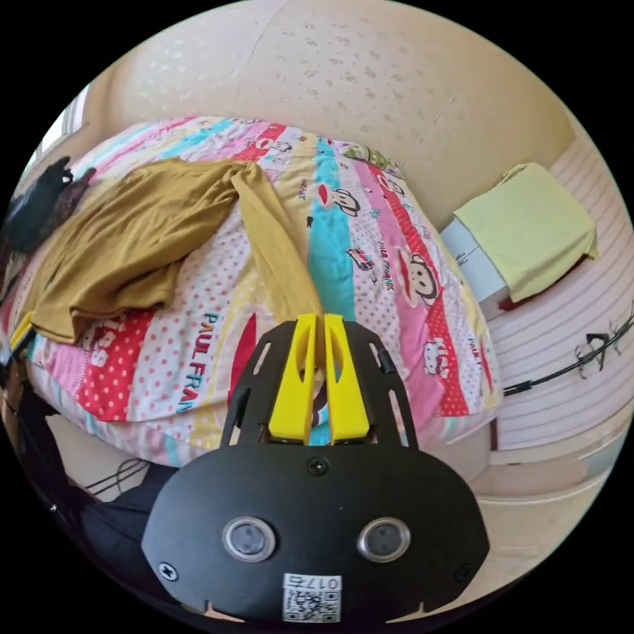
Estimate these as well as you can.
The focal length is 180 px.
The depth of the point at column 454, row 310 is 53.1 centimeters.
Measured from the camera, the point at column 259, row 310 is 31.8 centimeters away.
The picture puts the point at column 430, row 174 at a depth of 114.3 centimeters.
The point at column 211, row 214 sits 34.2 centimeters from the camera.
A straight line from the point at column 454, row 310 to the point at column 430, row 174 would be 151.9 centimeters long.
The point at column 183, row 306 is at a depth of 26.5 centimeters.
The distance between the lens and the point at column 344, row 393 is 7.2 centimeters.
